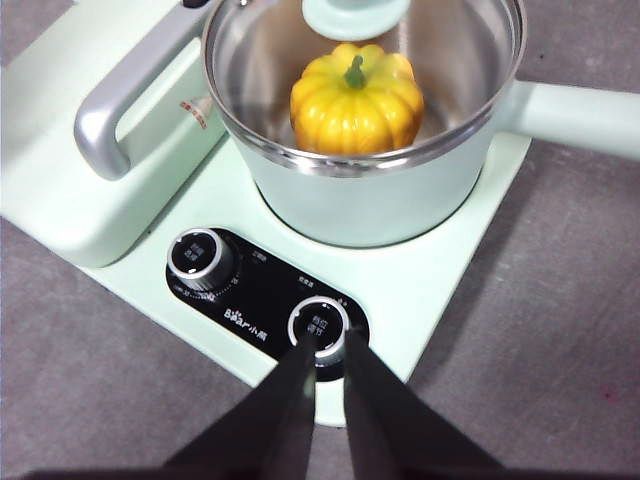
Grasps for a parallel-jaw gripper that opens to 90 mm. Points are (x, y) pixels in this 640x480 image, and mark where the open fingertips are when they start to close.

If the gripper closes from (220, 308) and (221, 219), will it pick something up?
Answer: No

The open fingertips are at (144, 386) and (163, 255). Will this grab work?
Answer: No

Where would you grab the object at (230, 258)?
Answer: [[166, 237], [244, 292]]

